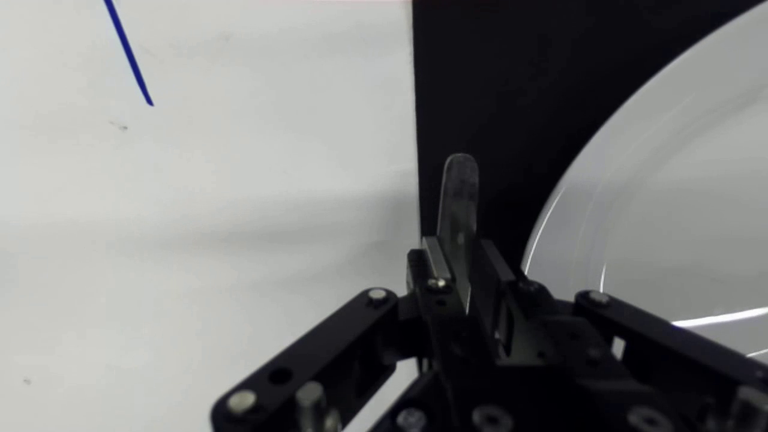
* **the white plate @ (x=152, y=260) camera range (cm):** 20
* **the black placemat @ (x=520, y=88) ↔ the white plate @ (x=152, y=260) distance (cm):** 18
